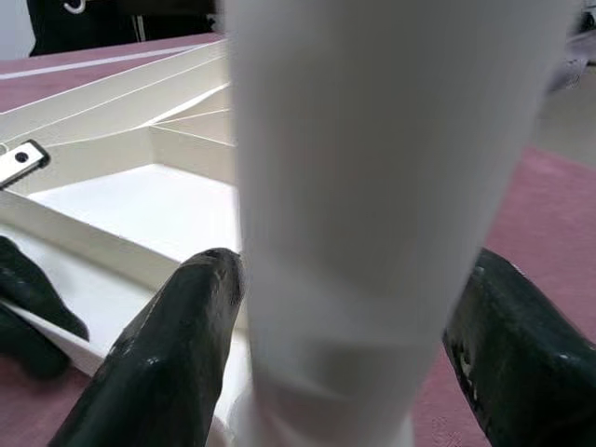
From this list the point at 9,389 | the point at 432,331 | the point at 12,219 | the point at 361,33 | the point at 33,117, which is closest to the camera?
the point at 361,33

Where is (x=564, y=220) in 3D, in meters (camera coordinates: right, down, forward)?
(0.196, 0.000, 0.273)

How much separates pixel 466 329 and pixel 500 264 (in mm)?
15

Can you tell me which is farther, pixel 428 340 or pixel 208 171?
pixel 208 171

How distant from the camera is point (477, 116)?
0.184 ft

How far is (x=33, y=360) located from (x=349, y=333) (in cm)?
15.3

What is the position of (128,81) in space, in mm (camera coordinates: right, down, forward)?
(-179, -147, 394)

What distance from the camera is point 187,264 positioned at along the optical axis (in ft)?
0.267

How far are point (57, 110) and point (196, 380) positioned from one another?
37.3 cm

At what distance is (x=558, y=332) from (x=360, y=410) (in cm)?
3.8

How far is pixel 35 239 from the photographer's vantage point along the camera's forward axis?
23.3 centimetres

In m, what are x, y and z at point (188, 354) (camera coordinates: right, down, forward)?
(-0.018, 0.022, 0.062)

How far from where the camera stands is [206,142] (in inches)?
11.52

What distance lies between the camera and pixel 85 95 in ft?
1.192

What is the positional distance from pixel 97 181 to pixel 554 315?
1.035 ft

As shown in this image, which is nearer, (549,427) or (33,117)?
(549,427)

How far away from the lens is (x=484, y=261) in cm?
7.5

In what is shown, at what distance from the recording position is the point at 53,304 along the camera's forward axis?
16.7cm

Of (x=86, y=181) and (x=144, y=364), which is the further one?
(x=86, y=181)

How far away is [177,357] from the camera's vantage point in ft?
0.196

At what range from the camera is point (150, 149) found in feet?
1.045

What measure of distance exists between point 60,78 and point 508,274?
0.587m

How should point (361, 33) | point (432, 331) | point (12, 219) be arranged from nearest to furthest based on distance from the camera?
point (361, 33) → point (432, 331) → point (12, 219)
